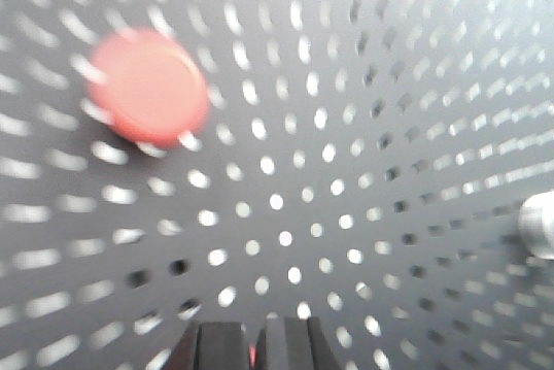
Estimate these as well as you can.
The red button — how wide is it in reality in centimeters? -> 3.6 cm
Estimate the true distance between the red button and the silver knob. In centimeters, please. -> 21.2 cm
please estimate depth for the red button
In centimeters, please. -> 17.0 cm
